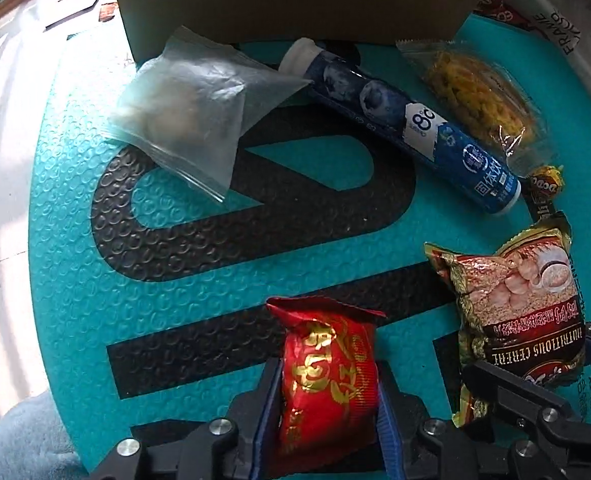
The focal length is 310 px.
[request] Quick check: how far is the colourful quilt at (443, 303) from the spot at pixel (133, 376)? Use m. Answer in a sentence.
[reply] I don't see a colourful quilt.
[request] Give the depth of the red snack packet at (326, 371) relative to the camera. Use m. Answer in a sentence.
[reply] The range from the camera to the red snack packet at (326, 371) is 0.090 m.
